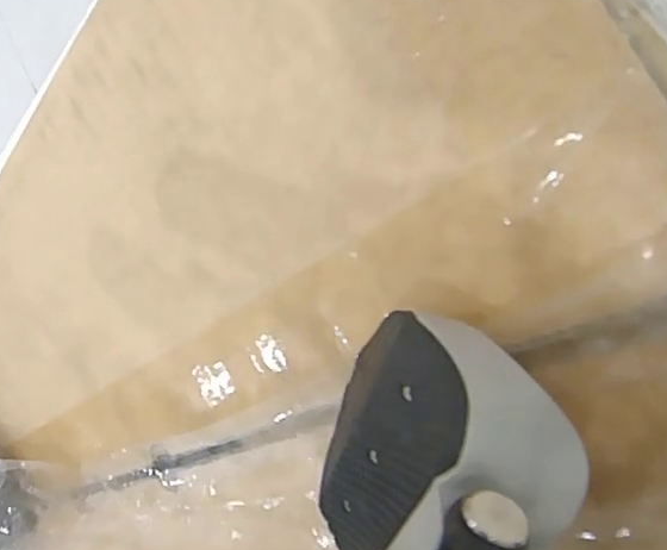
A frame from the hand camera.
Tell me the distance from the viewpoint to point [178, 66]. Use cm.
12.9 centimeters
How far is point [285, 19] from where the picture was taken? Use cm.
11.3 centimeters
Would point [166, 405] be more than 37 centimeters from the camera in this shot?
No
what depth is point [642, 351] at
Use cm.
9.8 centimeters
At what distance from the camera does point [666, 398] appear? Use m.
0.098 meters
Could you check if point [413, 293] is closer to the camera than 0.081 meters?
No
